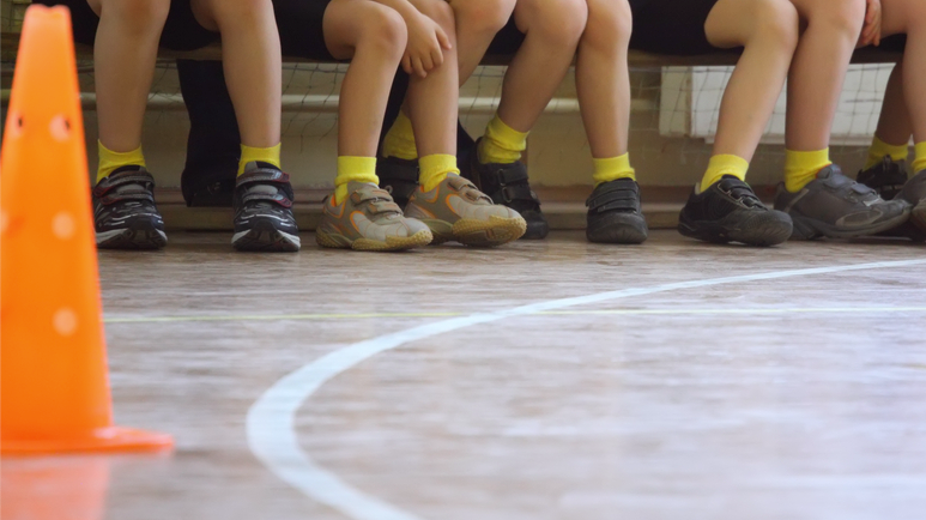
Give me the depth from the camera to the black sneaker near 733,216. 3.07m.
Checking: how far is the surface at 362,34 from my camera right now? 2.97m.
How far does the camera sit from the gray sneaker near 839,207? 3.16m.
